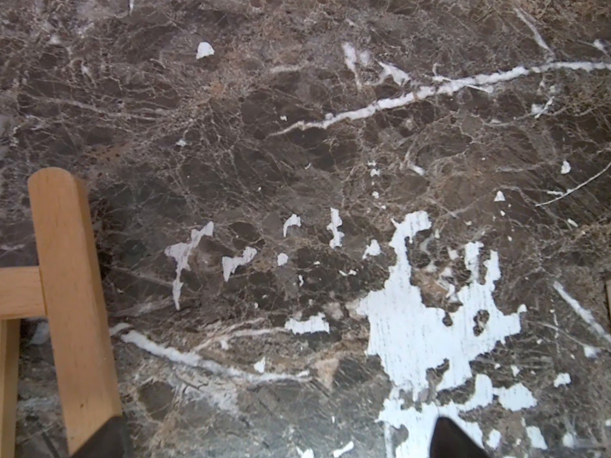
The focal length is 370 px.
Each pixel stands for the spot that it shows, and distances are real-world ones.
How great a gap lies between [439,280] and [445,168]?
0.06m

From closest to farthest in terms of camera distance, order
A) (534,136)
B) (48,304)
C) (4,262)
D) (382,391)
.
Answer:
(48,304)
(4,262)
(382,391)
(534,136)

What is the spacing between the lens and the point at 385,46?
22.8 cm

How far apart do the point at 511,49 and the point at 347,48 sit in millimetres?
112

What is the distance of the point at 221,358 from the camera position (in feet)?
0.60

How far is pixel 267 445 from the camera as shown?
183 millimetres

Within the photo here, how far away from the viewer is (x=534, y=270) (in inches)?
9.13

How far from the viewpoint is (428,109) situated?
0.752 feet

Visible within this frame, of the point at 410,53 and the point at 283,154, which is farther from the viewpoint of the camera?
the point at 410,53

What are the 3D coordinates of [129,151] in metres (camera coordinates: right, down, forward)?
(-0.091, -0.037, 0.184)

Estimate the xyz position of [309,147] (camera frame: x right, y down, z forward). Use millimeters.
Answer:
(1, -43, 208)

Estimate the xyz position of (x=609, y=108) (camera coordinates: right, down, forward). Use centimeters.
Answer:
(20.0, -7.5, 26.2)

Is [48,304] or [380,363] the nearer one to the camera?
[48,304]

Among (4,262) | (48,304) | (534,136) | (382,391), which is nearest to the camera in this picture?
(48,304)

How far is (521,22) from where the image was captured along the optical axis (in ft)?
0.83

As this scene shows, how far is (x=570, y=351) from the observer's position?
0.23m

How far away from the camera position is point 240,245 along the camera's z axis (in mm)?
192

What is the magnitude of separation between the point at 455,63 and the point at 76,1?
222mm

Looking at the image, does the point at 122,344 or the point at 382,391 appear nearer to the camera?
the point at 122,344

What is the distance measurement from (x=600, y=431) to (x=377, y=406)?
137 millimetres

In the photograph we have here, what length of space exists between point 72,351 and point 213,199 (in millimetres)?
90

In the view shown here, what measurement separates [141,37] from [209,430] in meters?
0.19

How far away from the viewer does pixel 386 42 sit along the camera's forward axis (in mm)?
229
